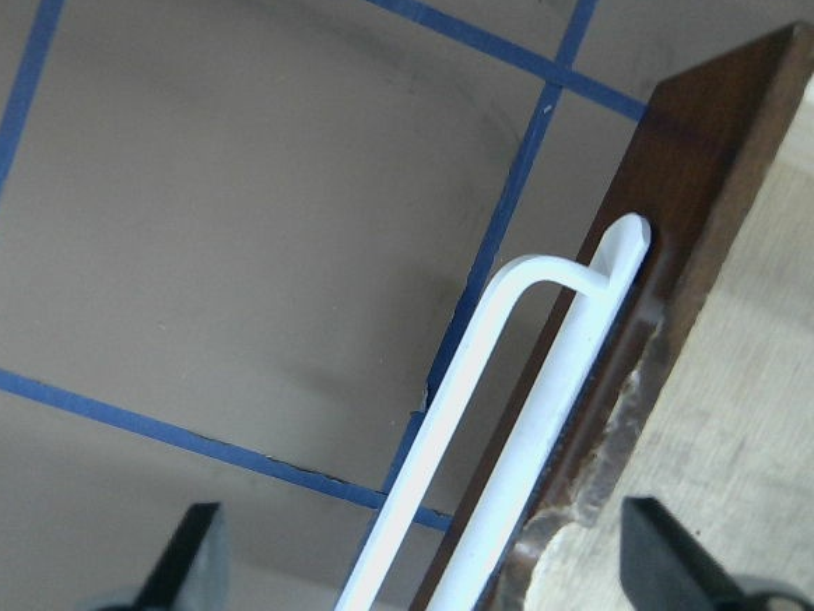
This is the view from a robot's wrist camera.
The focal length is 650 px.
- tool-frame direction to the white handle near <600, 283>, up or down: up
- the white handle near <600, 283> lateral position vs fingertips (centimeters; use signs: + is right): 5.7
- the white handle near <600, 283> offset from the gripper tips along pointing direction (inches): 1.5
